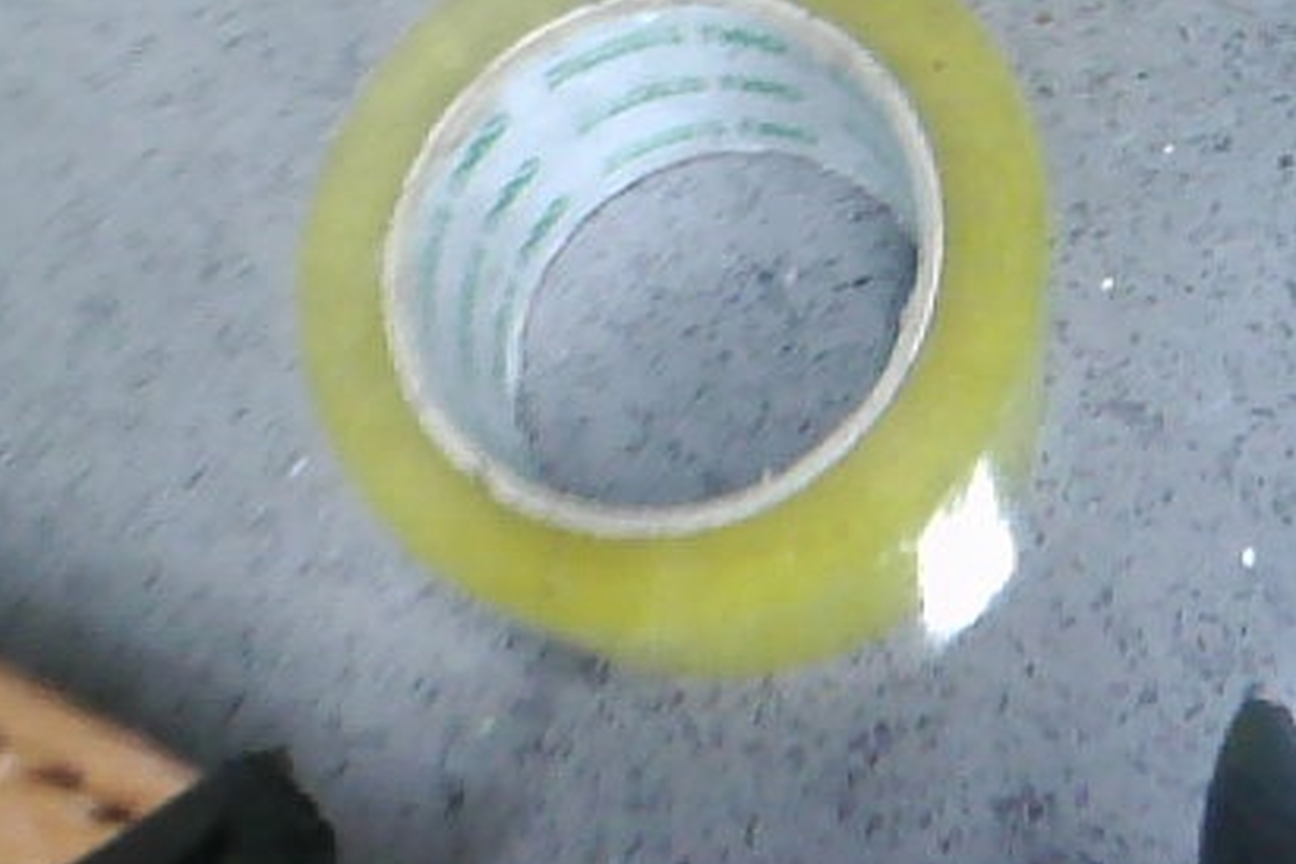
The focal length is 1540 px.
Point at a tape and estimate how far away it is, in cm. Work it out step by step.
Location: (654, 36)
Opposite edges: (301, 288), (1042, 288)
Size in the image = 1042 - 301 = 741 px
Real size ≈ 10.9 cm
Distance = focal length * real size / size in the image = 1540 * 10.9 / 741 = 22.7 cm
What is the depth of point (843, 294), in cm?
26.7
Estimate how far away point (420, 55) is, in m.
0.237
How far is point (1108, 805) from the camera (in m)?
0.240
